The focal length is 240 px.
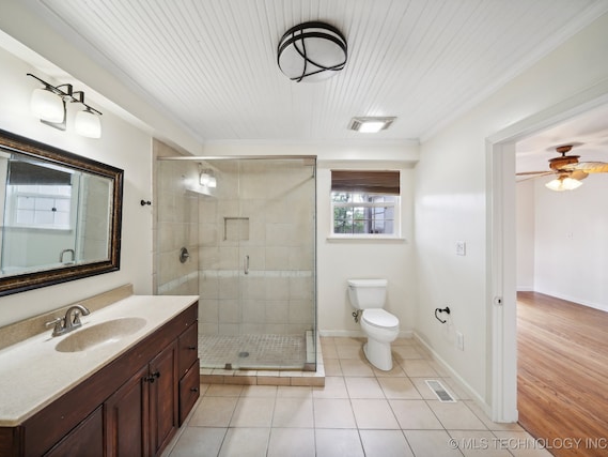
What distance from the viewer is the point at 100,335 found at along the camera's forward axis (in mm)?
1331

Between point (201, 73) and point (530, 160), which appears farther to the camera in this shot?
point (530, 160)

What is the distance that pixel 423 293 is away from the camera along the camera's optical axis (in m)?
2.70

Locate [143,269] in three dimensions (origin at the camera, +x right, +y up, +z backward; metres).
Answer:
(-1.35, -0.34, -1.96)

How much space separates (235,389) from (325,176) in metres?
2.36

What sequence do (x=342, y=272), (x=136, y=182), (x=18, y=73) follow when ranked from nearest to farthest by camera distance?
1. (x=18, y=73)
2. (x=136, y=182)
3. (x=342, y=272)

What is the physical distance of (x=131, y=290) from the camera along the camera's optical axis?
179 centimetres

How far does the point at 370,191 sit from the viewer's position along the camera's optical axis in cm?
301

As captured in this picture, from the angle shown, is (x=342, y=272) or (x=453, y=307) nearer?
(x=453, y=307)

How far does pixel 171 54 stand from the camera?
1373mm

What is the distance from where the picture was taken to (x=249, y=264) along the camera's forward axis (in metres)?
2.62

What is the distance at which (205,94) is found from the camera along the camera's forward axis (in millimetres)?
1819

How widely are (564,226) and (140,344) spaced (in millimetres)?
6372

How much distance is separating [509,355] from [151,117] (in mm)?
3178

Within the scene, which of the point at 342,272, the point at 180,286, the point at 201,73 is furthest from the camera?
the point at 342,272

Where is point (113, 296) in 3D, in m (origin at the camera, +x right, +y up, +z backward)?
(-1.33, -0.47, -1.62)

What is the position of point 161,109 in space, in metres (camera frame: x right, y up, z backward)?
(-1.21, 1.01, -1.98)

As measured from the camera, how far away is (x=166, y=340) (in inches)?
54.4

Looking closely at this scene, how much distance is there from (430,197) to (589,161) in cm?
265

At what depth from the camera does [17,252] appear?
1.09m

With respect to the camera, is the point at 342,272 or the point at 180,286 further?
the point at 342,272

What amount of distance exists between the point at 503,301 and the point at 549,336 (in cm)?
219

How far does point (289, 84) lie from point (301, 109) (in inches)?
15.1
